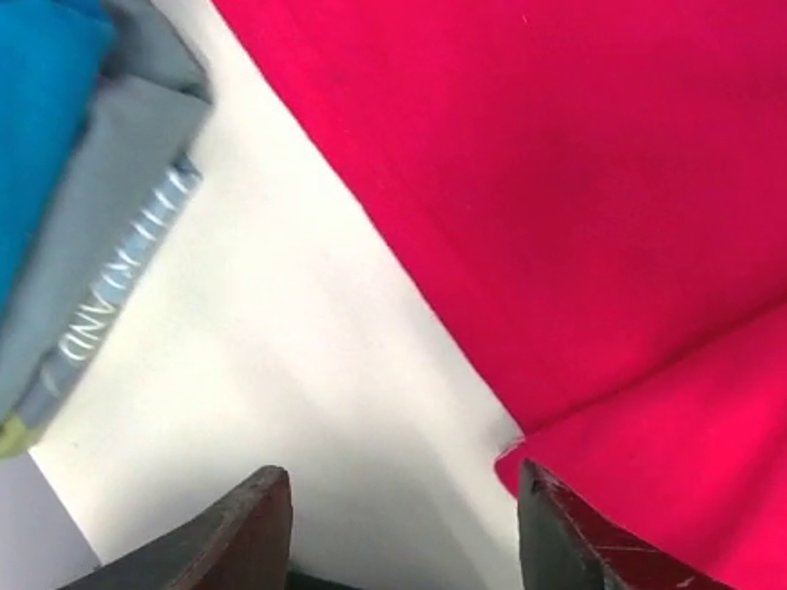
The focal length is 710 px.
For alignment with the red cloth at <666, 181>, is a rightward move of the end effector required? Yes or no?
yes

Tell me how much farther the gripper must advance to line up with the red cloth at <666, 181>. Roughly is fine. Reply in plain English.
The forward distance from the fingertips along the approach axis to the red cloth at <666, 181> is 6 centimetres.

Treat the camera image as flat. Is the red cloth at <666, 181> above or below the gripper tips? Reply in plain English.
The red cloth at <666, 181> appears above the gripper tips in the camera image.

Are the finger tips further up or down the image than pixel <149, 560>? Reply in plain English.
The finger tips are further up in the image.

